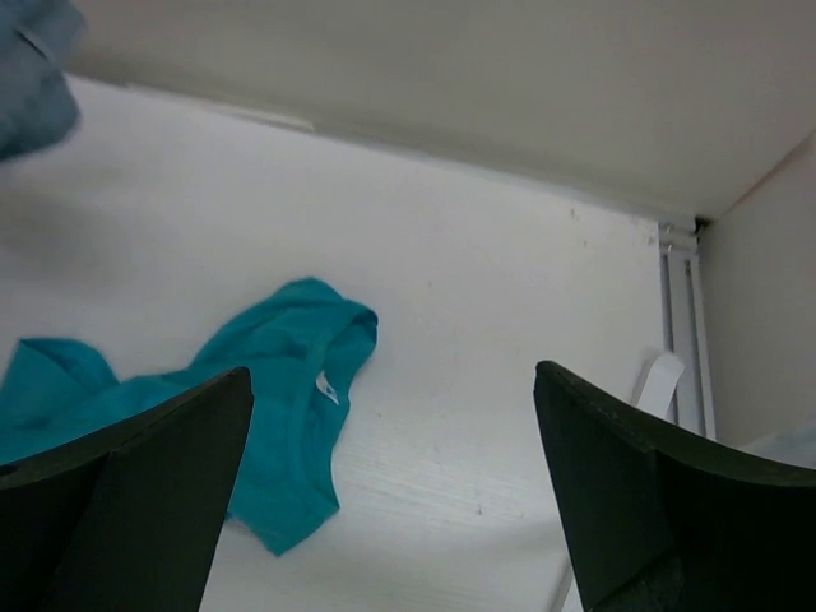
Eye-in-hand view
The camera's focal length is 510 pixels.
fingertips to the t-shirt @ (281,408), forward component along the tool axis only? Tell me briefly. 12.5 centimeters along the approach axis.
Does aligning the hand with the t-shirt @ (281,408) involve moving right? no
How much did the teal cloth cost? I can't tell its price from a photo.
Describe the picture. A crumpled teal cloth with a small white tag lies on a white surface between two dark gripper fingers, with a blurry grey-blue cloth at the top left and a metal rail at the right.
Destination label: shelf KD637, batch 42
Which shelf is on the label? Shelf KD637
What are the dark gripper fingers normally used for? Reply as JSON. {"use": "grasping and holding objects"}
